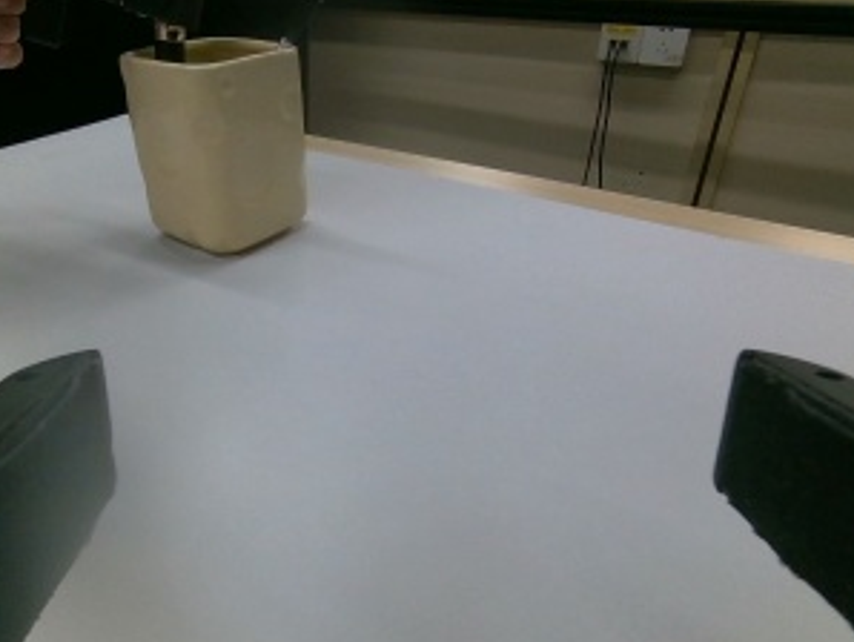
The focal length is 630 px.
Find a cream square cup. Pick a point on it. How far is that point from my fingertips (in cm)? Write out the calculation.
Where the fingertips would meet: pixel (406, 365), depth: about 11.2 cm
Cream square cup: pixel (216, 107), depth: about 32.2 cm
Forward = object depth - fingertip depth = 32.2 - 11.2 = 21.0 cm
Right of the fingertips: about -8.2 cm
Down from the fingertips: about -12.1 cm
Total distance = sqrt(forward^2 + right^2 + down^2) = sqrt(21.0^2 + (-8.2)^2 + (-12.1)^2) = 25.6 cm
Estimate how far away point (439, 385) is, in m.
0.265
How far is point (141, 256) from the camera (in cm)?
37.8
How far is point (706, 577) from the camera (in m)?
0.183
